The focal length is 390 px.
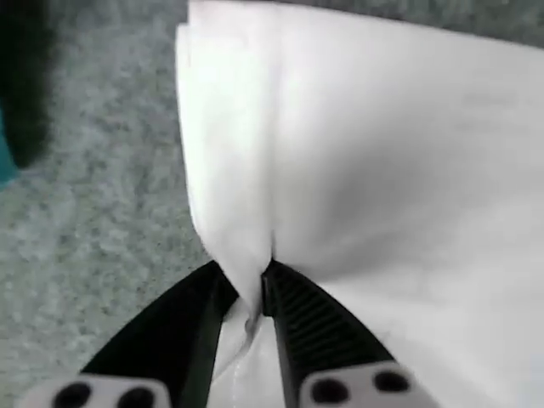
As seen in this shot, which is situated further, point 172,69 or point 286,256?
point 286,256

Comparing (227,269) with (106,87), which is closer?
(106,87)

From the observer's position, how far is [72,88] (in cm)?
8.4

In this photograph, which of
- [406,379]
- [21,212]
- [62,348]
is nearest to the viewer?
[406,379]

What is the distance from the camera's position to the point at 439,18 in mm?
78

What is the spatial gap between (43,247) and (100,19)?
2.53 inches

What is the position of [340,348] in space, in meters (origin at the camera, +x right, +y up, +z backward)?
(0.017, -0.034, -0.087)

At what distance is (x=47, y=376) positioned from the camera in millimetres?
139

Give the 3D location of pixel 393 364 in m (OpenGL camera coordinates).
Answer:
(0.027, -0.034, -0.080)

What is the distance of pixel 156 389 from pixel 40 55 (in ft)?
0.231

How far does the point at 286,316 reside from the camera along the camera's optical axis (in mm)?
97

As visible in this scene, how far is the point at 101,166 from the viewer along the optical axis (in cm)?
9.4

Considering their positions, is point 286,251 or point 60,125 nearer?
point 60,125

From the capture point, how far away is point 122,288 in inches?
4.55

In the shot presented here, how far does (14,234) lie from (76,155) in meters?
0.032

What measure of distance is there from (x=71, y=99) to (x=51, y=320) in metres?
0.075

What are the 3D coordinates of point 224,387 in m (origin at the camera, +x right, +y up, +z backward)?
(-0.013, -0.067, -0.138)

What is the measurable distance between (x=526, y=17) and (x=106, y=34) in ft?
0.276

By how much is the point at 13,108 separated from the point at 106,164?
0.023 m

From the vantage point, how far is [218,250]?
10.8 cm

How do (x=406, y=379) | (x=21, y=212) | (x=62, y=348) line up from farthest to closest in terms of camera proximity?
(x=62, y=348) > (x=21, y=212) > (x=406, y=379)

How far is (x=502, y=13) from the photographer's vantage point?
7.6 centimetres

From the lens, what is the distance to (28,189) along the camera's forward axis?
0.097 m
